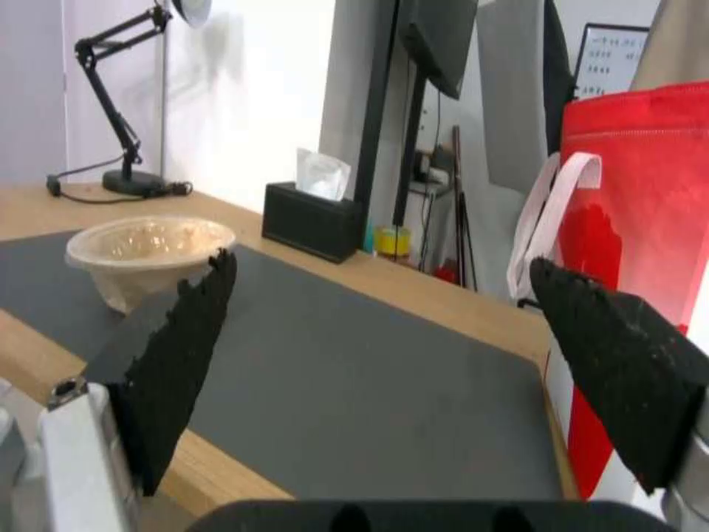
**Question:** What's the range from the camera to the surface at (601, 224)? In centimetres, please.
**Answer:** 31.3 centimetres.

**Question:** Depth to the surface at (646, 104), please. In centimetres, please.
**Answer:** 27.8 centimetres.

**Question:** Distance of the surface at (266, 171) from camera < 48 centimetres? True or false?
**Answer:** False.

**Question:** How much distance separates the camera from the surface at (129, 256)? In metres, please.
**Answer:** 0.496 metres.

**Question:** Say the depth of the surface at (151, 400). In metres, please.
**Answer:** 0.077 metres.

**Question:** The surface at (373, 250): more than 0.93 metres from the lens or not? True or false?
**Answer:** True.

